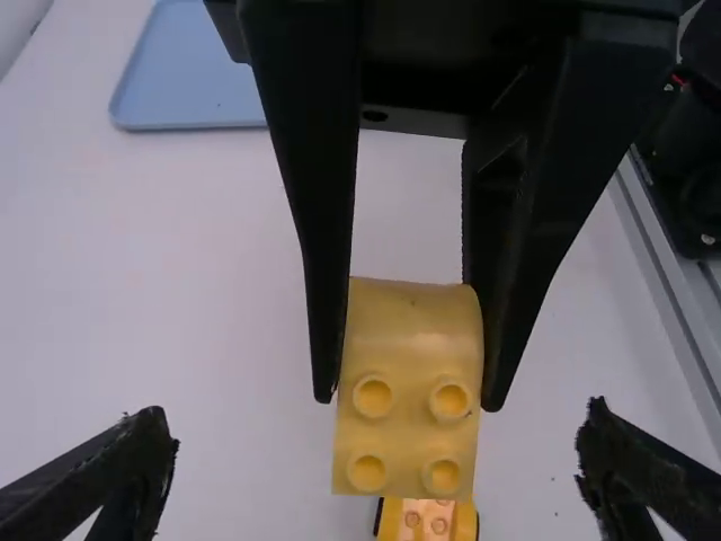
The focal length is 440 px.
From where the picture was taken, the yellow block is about 9 cm away.
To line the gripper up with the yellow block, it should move 1 cm to the right and 1 cm up.
